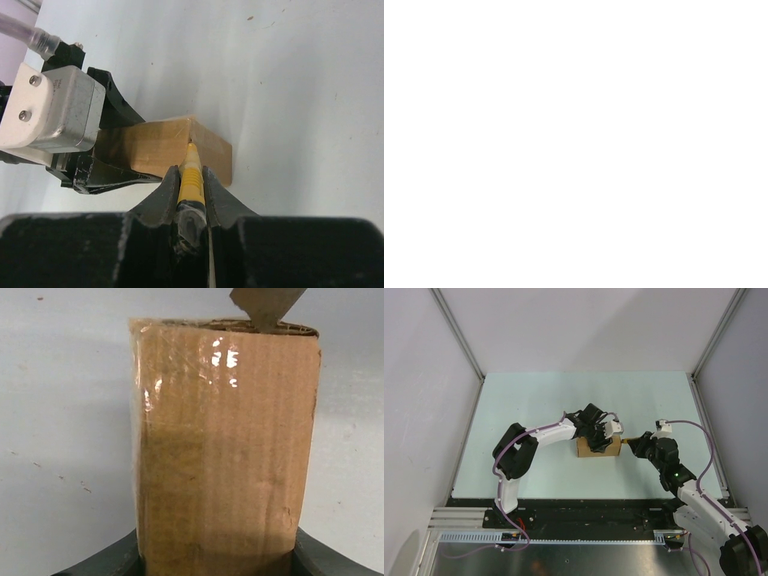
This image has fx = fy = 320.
How far are the pincers' tips from the box at column 225, row 439?
6.7 cm.
